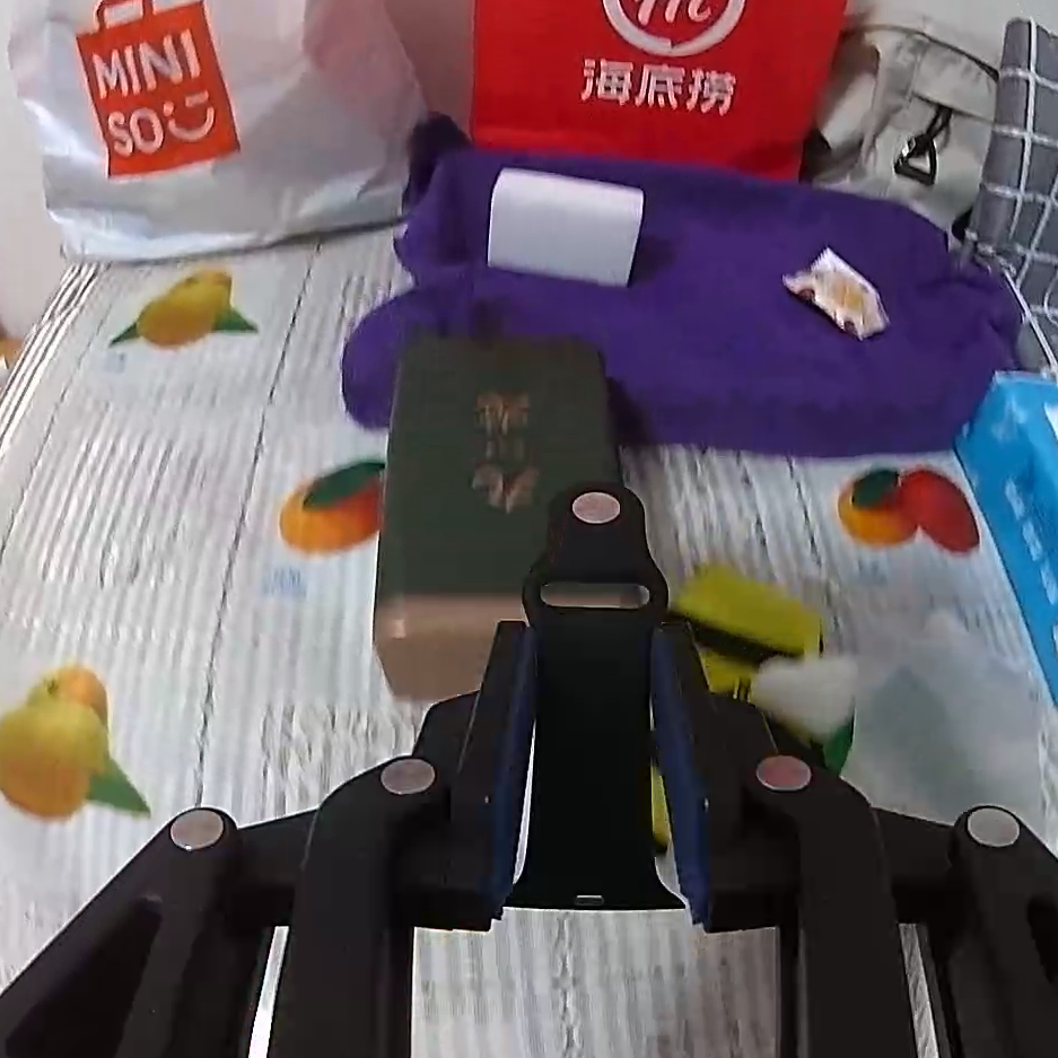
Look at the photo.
1. Should the operator aim the camera further right or left to push the fruit-print bed cover at (151,531) out of the frame sooner?
A) right
B) left
A)
2. If the white sponge block at (564,226) drifted to the right in the image and the small patterned packet at (840,294) didn't move, would the two get closer horizontally?
A) no
B) yes
B)
3. Suppose wrapping paper unrolled sideways across the frame reached the white sponge block at (564,226) first and the small patterned packet at (840,294) second. Which edge, left or right, did it start at?
A) left
B) right
A)
4. To drag the purple fuzzy cloth at (693,316) toward the middle of the image, which side of it do you hold, left or right?
A) right
B) left
B)
